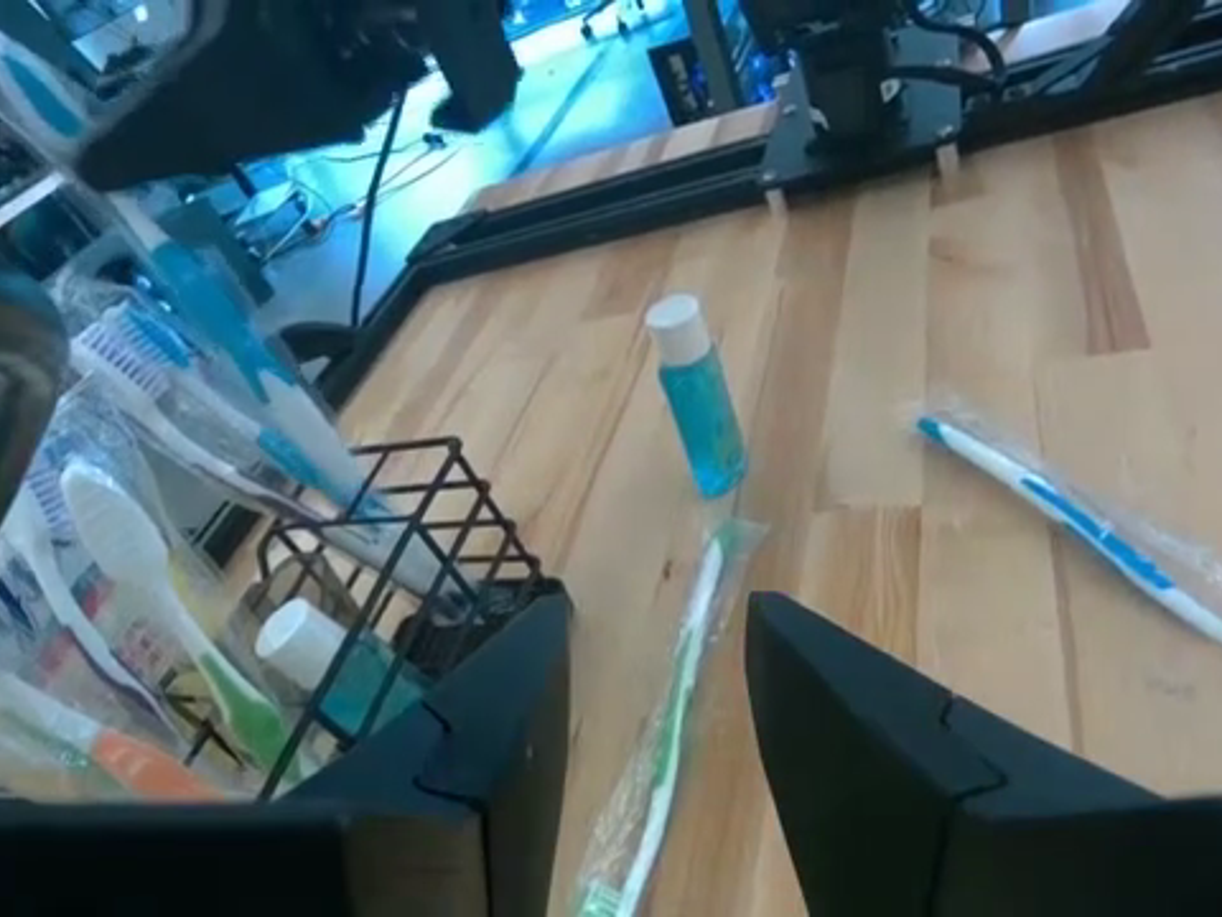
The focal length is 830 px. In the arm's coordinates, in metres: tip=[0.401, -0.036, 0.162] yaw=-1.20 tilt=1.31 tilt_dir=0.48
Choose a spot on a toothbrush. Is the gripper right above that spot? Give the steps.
Toothbrush: pixel (123, 543)
Spot straight below the gripper: below the picture
Offset right in the picture: about -0.121 m
Offset up in the picture: about 0.060 m
Picture right, in the arm's axes = (cos(yaw), sin(yaw)) = (cos(-1.20), sin(-1.20)) = (0.362, -0.932)
Picture up, in the arm's axes = (-sin(yaw), cos(yaw)) = (0.932, 0.362)
Move = offset right * picture right + offset up * picture up = -0.121 * (0.362, -0.932) + 0.060 * (0.932, 0.362) = (0.012, 0.134) m
Goal = tip + move = (0.401, -0.036) + (0.012, 0.134) = (0.413, 0.098) m
Length of the move = sqrt(0.012^2 + 0.134^2) = 0.135 m
Lined up (within 0.02 m)? 0.135 >= 0.02, so no
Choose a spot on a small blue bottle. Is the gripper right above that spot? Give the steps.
Small blue bottle: pixel (691, 360)
Spot straight below the gripper: below the picture
Offset right in the picture: about -0.003 m
Offset up in the picture: about 0.216 m
Picture right, in the arm's axes = (cos(yaw), sin(yaw)) = (cos(-1.20), sin(-1.20)) = (0.362, -0.932)
Picture up, in the arm's axes = (-sin(yaw), cos(yaw)) = (0.932, 0.362)
Move = offset right * picture right + offset up * picture up = -0.003 * (0.362, -0.932) + 0.216 * (0.932, 0.362) = (0.200, 0.081) m
Goal = tip + move = (0.401, -0.036) + (0.200, 0.081) = (0.601, 0.045) m
Length of the move = sqrt(0.200^2 + 0.081^2) = 0.216 m
Lined up (within 0.02 m)? 0.216 >= 0.02, so no
